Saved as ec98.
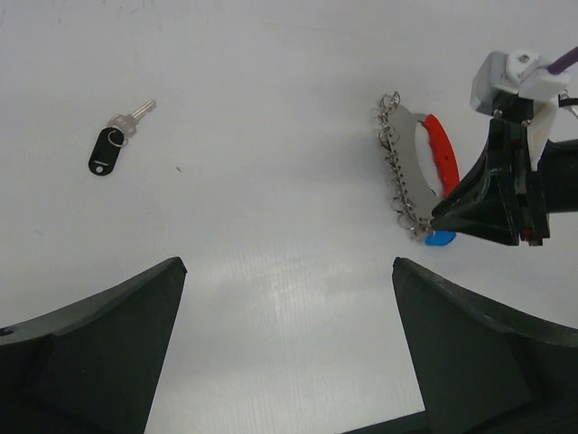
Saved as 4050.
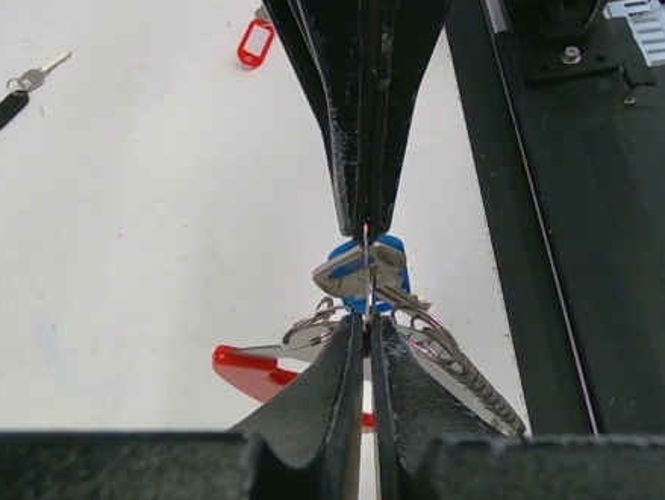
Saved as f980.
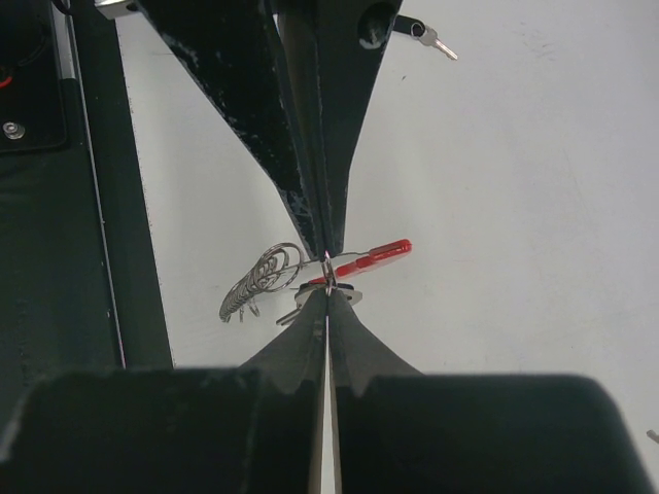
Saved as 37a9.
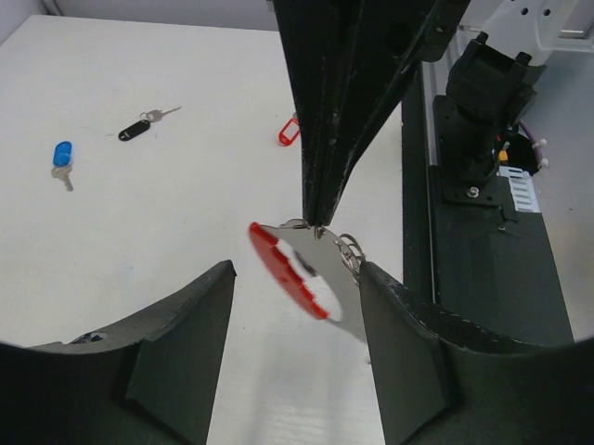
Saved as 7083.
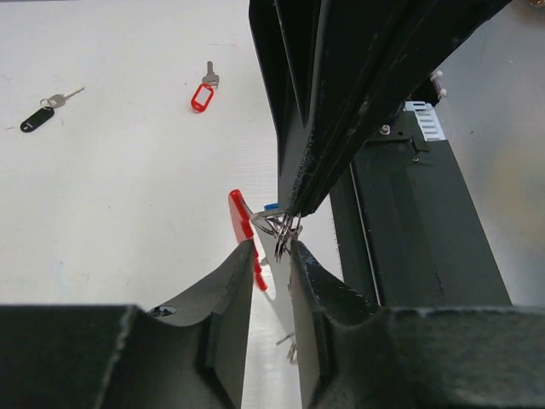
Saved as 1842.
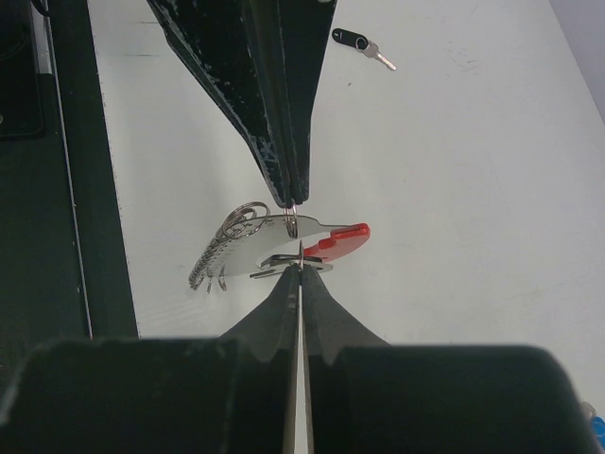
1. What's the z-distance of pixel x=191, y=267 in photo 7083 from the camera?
35.3 cm.
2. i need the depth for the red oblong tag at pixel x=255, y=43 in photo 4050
49.7 cm.
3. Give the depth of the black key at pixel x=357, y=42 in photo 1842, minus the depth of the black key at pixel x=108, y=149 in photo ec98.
13.1 cm.
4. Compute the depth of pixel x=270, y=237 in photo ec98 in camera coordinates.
35.7 cm.
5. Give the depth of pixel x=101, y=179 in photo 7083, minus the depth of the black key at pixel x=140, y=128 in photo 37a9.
-11.4 cm.
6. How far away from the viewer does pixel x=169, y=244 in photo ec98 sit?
32.9 cm.
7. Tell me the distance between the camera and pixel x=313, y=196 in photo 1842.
38.8 cm.
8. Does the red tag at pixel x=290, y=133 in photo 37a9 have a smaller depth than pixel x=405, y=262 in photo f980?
Nope.
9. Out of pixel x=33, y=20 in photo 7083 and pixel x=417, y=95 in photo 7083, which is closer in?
Pixel x=417, y=95 in photo 7083.
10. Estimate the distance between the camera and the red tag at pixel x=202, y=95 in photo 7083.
46.2 cm.
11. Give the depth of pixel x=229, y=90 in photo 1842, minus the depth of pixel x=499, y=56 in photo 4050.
-35.1 cm.
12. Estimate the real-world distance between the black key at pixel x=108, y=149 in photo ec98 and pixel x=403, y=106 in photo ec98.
33.5 cm.
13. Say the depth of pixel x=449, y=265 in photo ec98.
41.0 cm.
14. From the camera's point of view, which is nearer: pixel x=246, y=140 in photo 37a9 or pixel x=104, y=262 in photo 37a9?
Pixel x=104, y=262 in photo 37a9.
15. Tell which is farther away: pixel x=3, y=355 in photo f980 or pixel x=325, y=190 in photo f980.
Pixel x=3, y=355 in photo f980.
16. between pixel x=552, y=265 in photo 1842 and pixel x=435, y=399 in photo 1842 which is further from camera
Pixel x=552, y=265 in photo 1842.
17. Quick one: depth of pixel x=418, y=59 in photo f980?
43.2 cm.
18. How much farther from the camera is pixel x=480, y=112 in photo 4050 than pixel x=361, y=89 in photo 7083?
34.0 cm.
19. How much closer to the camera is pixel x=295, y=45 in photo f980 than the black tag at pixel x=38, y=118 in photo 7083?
36.4 cm.
